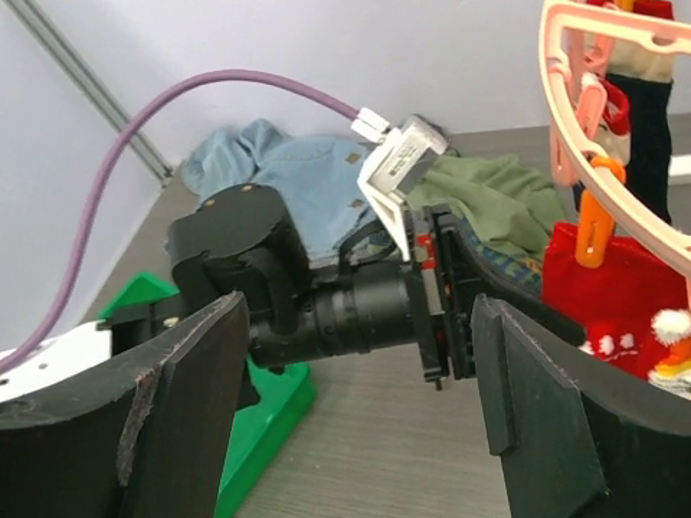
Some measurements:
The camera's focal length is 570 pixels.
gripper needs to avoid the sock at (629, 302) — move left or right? Left
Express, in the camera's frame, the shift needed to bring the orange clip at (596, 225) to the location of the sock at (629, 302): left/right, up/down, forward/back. Right by 1.2 inches, down by 1.6 inches and forward by 1.1 inches
